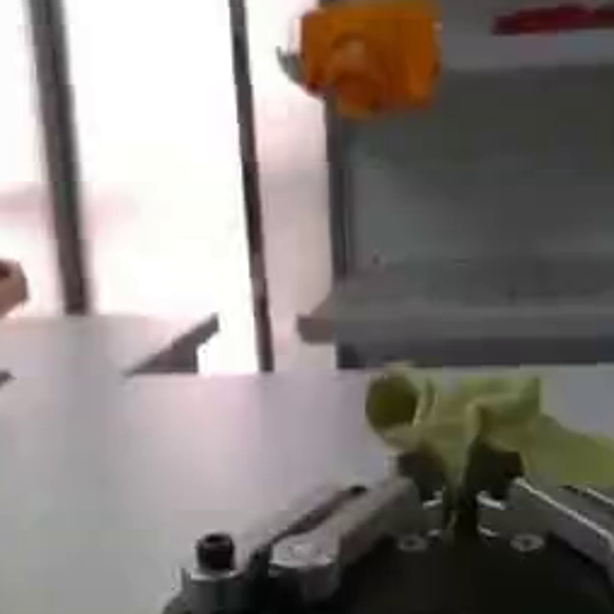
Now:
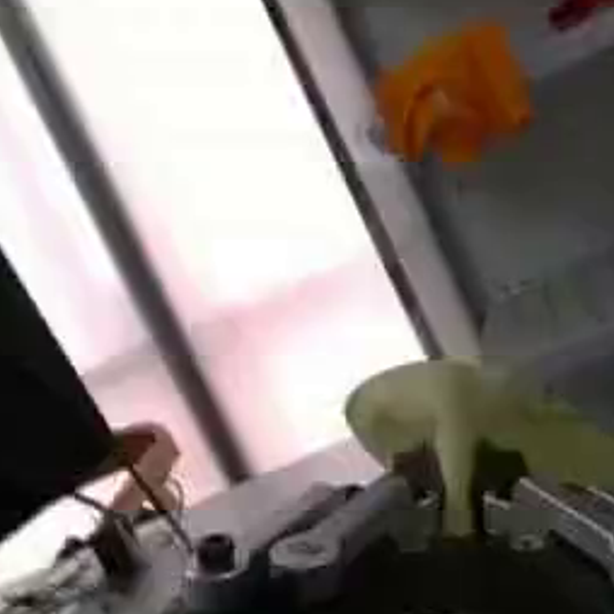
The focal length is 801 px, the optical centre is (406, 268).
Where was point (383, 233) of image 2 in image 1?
[251, 146]
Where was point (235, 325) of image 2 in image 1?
[127, 202]
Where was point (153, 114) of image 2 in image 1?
out of view
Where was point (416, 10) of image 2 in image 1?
out of view
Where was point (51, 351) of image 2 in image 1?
out of view
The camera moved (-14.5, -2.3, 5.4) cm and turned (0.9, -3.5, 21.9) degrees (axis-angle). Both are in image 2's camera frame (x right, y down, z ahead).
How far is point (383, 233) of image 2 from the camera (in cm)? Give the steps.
In image 1: (251, 146)
Lens distortion: small
With the camera's turn undone = (251, 146) rotated by (-0.9, 3.5, -21.9) degrees = (269, 216)
Disparity in x = 269 - 383 = -114 px
Pixels from centre = 269 - 406 = -137 px
Depth = (focal length * move right - pixels from centre * move ahead) / disparity = (801 * (-14.5) - (-137) * 5.4) / (-114) = (-11614.5 - (-739.8)) / (-114) = -10874.7 / (-114) = 95.4 cm
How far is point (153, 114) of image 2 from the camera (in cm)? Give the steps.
In image 1: out of view, so can't triangulate
Depth by eye ≈ 170.3 cm
